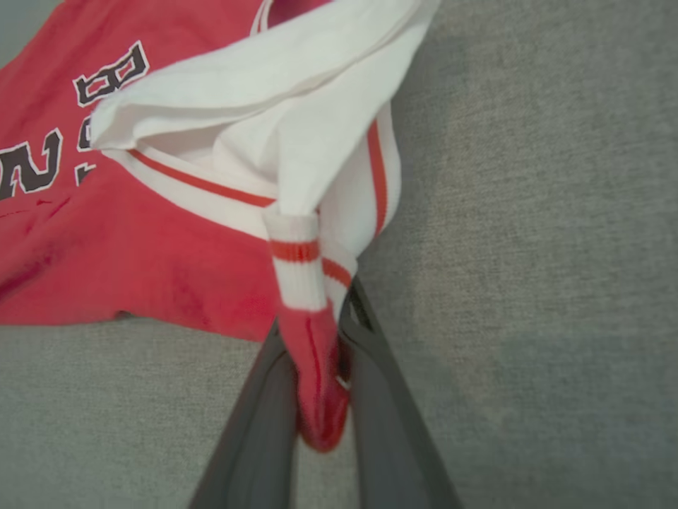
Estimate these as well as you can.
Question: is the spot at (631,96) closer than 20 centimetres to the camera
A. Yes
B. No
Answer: A

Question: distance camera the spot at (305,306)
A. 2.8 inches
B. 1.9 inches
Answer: A

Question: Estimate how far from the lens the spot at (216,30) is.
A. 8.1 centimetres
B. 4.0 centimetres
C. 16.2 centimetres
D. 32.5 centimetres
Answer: C

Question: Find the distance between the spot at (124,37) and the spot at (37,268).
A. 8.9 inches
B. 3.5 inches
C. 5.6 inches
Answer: C

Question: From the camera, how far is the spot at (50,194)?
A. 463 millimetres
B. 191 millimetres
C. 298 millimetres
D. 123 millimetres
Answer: B

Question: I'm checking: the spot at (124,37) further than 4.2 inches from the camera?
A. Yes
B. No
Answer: A

